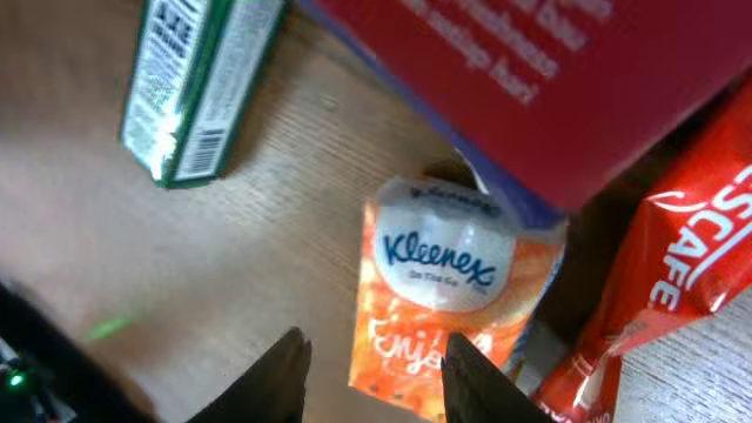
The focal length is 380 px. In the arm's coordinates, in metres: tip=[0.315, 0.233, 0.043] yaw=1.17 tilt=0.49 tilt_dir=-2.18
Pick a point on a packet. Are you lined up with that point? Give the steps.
Packet: at (455, 270)
Spot straight below the gripper: (402, 311)
Offset right in the image ~ 0.014 m
Offset up in the image ~ 0.016 m
Image right, in the arm's axes = (cos(yaw), sin(yaw)) = (cos(1.17), sin(1.17)) = (0.390, 0.921)
Image up, in the arm's axes = (-sin(yaw), cos(yaw)) = (-0.921, 0.390)
Move = offset right * image right + offset up * image up = 0.014 * (0.390, 0.921) + 0.016 * (-0.921, 0.390) = (-0.009, 0.019) m
Target = tip + move = (0.315, 0.233) + (-0.009, 0.019) = (0.306, 0.252) m
Length of the move = sqrt((-0.009)**2 + 0.019**2) = 0.021 m
Lined up (within 0.02 m)? 0.021 >= 0.02, so no
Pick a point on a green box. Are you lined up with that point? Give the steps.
Green box: at (205, 37)
Spot straight below the gripper: (402, 311)
Offset right in the image ~ -0.074 m
Offset up in the image ~ 0.076 m
Image right, in the arm's axes = (cos(yaw), sin(yaw)) = (cos(1.17), sin(1.17)) = (0.390, 0.921)
Image up, in the arm's axes = (-sin(yaw), cos(yaw)) = (-0.921, 0.390)
Move = offset right * image right + offset up * image up = -0.074 * (0.390, 0.921) + 0.076 * (-0.921, 0.390) = (-0.099, -0.039) m
Target = tip + move = (0.315, 0.233) + (-0.099, -0.039) = (0.216, 0.194) m
Length of the move = sqrt((-0.099)**2 + (-0.039)**2) = 0.106 m
Lined up (within 0.02 m)? 0.106 >= 0.02, so no
